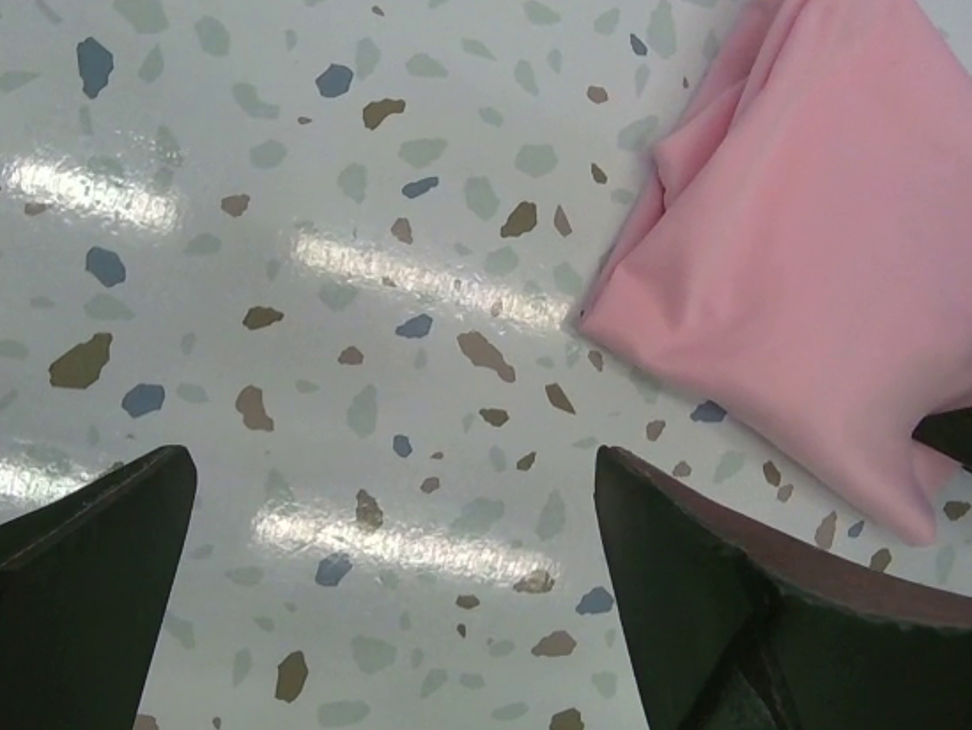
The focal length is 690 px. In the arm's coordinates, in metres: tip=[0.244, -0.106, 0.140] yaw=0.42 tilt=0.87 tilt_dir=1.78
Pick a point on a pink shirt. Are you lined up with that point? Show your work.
Pink shirt: pixel (808, 238)
Going straight down, the gripper lands at: (323, 411)
Gap right in the image ≈ 0.210 m
Gap up in the image ≈ 0.075 m
Image right, in the arm's axes = (cos(yaw), sin(yaw)) = (cos(0.42), sin(0.42)) = (0.913, 0.408)
Image up, in the arm's axes = (-sin(yaw), cos(yaw)) = (-0.408, 0.913)
Move = gap right × image right + gap up × image up = 0.210 × (0.913, 0.408) + 0.075 × (-0.408, 0.913) = (0.161, 0.154) m
New position = tip + move = (0.244, -0.106) + (0.161, 0.154) = (0.405, 0.048) m
Distance to move = √(0.161² + 0.154²) = 0.223 m
Lined up (within 0.02 m)? 0.223 ≥ 0.02, so no
